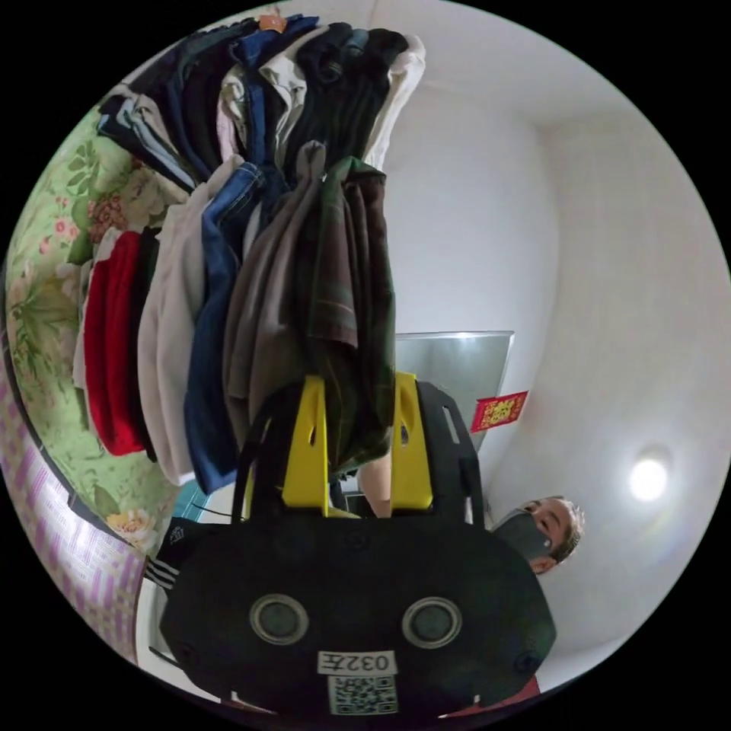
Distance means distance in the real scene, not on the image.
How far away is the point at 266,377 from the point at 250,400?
17 mm

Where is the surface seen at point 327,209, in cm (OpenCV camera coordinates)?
(-2.4, -10.1, 10.7)

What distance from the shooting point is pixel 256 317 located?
0.371ft

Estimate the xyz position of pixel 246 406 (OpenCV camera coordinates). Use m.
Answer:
(-0.073, 0.020, 0.116)

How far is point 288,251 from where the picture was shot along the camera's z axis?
0.11 metres

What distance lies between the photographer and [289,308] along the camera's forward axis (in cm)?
11.7

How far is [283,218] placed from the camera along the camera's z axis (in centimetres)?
11.6

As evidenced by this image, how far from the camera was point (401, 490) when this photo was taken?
0.210 feet

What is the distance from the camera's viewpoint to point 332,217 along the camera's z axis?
0.11 meters

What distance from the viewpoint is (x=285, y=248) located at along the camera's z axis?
112 mm

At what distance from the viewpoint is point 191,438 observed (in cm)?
10.6

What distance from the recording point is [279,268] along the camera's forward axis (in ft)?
0.37

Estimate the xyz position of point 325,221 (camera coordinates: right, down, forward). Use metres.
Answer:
(-0.024, -0.090, 0.107)
